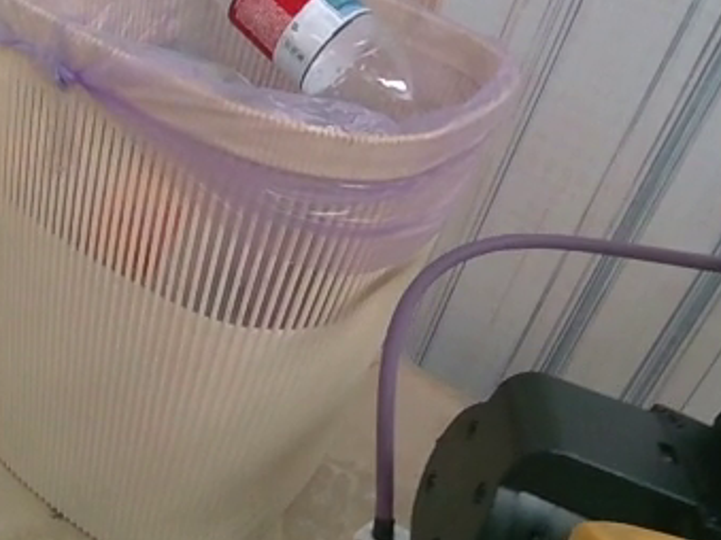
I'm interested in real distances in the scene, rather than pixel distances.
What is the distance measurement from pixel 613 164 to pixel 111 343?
1.447 feet

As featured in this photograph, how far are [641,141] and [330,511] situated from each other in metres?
0.362

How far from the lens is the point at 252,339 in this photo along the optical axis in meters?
0.367

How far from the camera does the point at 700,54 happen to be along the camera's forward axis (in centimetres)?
61.7

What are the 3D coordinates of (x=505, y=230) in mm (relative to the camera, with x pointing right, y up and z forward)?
(122, 34, 731)

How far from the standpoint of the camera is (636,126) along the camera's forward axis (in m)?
0.652

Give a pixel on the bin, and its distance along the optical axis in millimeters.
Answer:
(190, 377), 378 millimeters

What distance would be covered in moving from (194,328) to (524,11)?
42.6 centimetres

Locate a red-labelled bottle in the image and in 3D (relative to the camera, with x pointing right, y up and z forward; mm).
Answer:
(309, 24), at (-30, 141, 473)

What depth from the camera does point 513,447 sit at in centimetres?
23.8

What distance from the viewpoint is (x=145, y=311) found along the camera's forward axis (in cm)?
36.4

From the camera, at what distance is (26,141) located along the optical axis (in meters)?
0.361

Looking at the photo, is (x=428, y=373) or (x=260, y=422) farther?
(x=428, y=373)

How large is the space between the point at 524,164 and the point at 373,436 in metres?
0.256

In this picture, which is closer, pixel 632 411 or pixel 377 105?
pixel 632 411

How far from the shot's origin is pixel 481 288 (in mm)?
757

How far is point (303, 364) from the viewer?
1.316ft

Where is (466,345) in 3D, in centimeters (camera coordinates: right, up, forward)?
(9.7, -7.0, 78.4)

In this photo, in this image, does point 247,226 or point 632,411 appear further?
point 247,226
